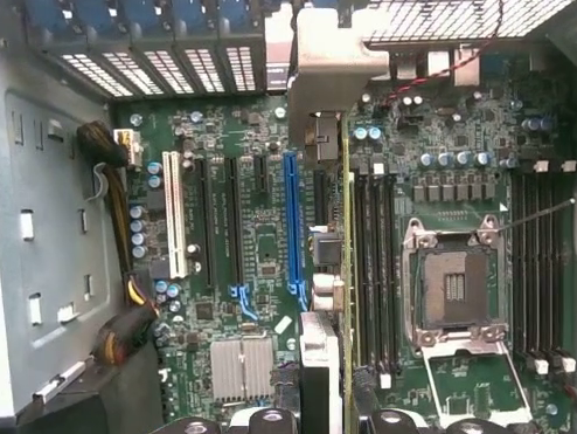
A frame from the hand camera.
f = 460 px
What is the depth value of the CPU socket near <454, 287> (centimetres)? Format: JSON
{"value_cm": 33.2}
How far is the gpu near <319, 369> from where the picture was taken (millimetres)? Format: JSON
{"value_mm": 126}
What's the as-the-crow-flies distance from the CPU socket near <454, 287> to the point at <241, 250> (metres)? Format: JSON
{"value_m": 0.157}
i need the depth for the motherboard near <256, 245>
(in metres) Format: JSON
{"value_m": 0.329}
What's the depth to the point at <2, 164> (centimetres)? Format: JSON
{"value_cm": 19.2}
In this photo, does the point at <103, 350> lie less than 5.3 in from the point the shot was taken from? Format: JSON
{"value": false}
